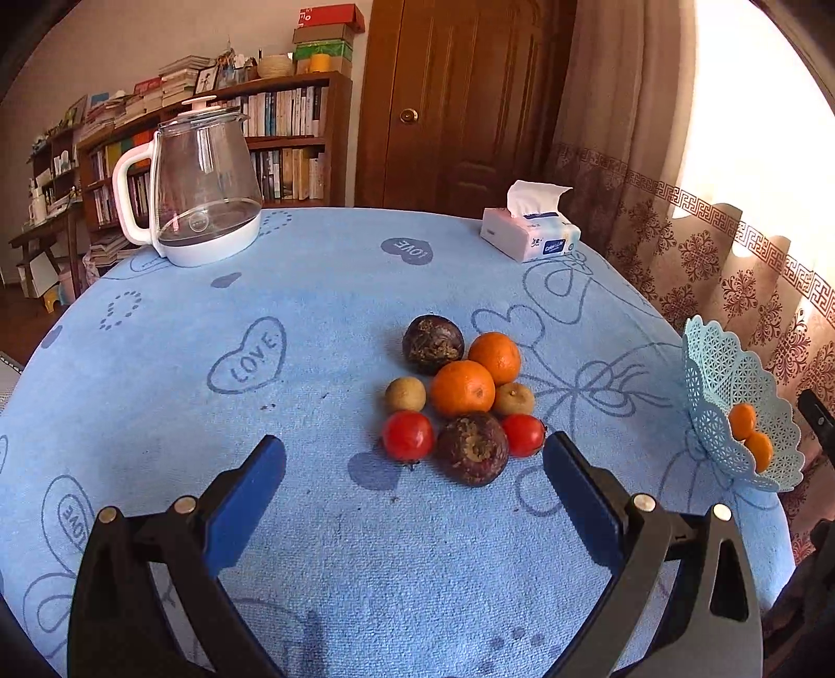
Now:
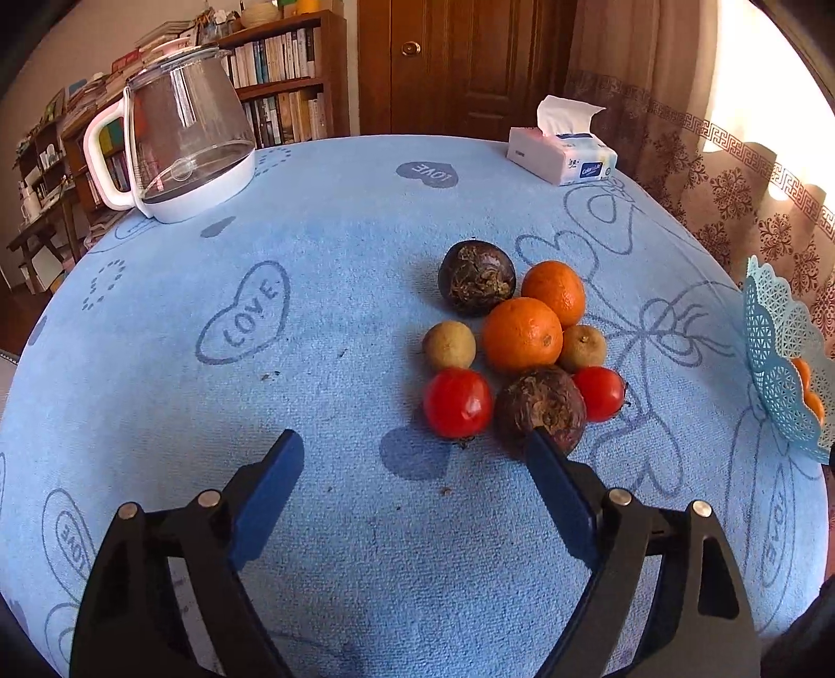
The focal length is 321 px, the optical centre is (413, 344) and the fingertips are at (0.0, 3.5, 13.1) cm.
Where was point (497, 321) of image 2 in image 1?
[442, 377]
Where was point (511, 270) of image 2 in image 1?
[460, 339]
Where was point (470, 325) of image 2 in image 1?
[423, 380]
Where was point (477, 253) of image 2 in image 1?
[433, 325]
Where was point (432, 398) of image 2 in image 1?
[388, 431]
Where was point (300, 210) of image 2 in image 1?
[297, 276]
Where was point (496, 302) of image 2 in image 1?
[445, 363]
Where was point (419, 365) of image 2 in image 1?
[381, 408]
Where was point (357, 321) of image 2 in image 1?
[337, 372]
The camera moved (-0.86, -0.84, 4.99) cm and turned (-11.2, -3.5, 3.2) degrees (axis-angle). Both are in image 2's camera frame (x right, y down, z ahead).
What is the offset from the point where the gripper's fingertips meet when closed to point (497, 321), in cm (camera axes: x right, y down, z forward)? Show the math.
Same point in image 1: (442, 377)
Lens distortion: small
Without the rotation = (442, 377) rotated by (11.2, 3.5, -3.2) degrees = (462, 312)
Disparity in x = 462 - 497 = -35 px
Pixels from centre = 462 - 413 = 49 px
Depth = (focal length × move right - pixels from centre × move ahead) / disparity = (321 × (-0.86) - 49 × 4.99) / (-35) = (-276.06 - 244.51) / (-35) = -520.57 / (-35) = 14.9 cm
Right of the camera = (x - centre x) × depth / focal length = (497 - 413) × 14.9 / 321 = 3.9 cm
Down from the camera = (y - centre y) × depth / focal length = (321 - 344) × 14.9 / 321 = -1.1 cm
From the fingertips = (right, down, depth) - fingertips = (3.9, -1.1, 14.9) - (0.0, 3.5, 13.1) = (3.9, -4.6, 1.8) cm
Between the fingers? no
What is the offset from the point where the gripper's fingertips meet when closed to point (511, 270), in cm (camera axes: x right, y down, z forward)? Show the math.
Same point in image 1: (460, 339)
Lens distortion: too large to triangulate
Depth ≈ 16.6 cm
Right of the camera ≈ 5.3 cm
Down from the camera ≈ -4.0 cm
From the fingertips = (right, down, depth) - fingertips = (5.3, -4.0, 16.6) - (0.0, 3.5, 13.1) = (5.3, -7.5, 3.5) cm
Between the fingers? no
